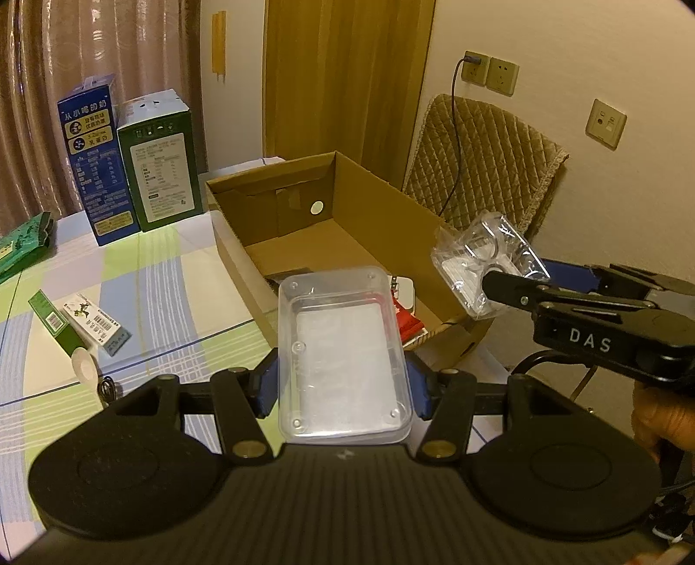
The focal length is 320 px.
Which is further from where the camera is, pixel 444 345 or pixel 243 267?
pixel 243 267

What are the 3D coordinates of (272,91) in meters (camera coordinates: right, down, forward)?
(-0.167, -0.426, 0.640)

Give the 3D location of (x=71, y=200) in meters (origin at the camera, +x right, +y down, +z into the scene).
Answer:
(-1.251, -0.355, 1.057)

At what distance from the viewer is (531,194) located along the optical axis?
639mm

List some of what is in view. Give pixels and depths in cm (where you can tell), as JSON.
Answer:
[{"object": "padded chair", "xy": [487, 165], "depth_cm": 72.5}, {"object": "blue carton", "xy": [94, 157], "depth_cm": 37.4}, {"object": "clear rectangular plastic lid", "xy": [343, 348]}, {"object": "small green-white packet", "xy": [83, 322], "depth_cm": 32.5}, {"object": "open cardboard box", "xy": [330, 204], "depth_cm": 55.1}, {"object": "green carton", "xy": [163, 161], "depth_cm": 45.0}]

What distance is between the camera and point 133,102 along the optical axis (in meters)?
0.501

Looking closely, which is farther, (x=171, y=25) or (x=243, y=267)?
(x=171, y=25)

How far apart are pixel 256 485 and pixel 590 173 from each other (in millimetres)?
812

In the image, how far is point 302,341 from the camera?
138mm

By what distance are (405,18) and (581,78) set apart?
19.34 inches

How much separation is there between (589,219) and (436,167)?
445mm

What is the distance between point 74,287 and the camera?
1.300 feet

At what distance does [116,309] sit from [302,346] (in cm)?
39.6

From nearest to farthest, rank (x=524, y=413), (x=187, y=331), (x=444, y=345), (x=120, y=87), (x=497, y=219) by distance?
1. (x=524, y=413)
2. (x=497, y=219)
3. (x=444, y=345)
4. (x=187, y=331)
5. (x=120, y=87)

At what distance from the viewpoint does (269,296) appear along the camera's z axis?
264 millimetres

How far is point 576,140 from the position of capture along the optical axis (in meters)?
0.552

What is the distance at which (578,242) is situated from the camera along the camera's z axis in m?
0.641

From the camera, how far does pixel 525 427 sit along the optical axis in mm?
61
